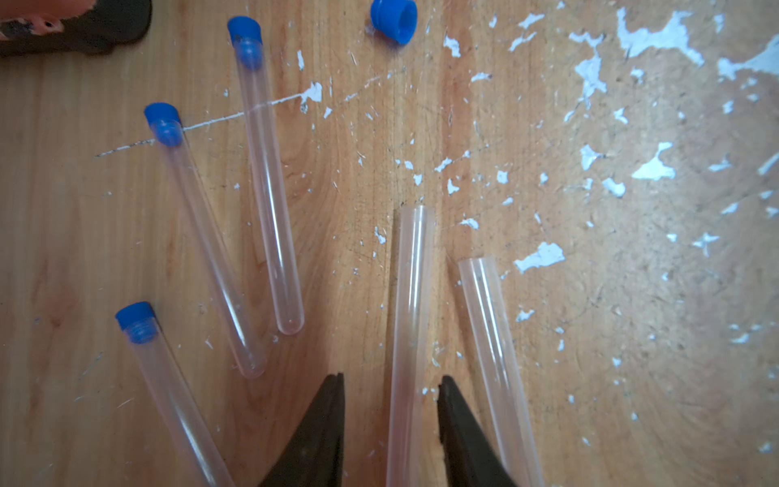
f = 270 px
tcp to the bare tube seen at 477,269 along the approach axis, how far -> 38 millimeters
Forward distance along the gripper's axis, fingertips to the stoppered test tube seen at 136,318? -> 62 millimeters
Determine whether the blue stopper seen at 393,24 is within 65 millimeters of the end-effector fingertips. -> no
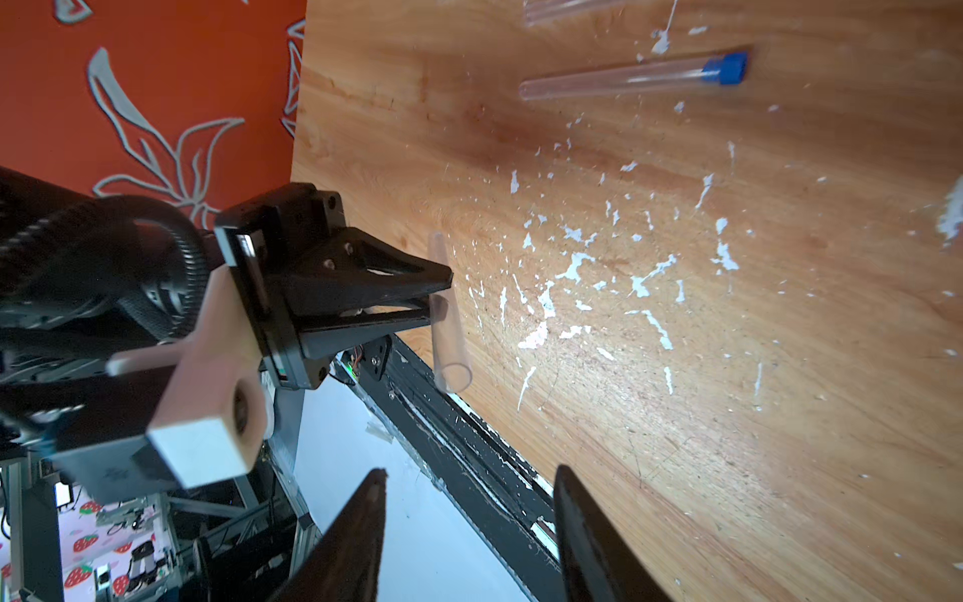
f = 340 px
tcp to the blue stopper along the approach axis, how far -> 175 millimeters
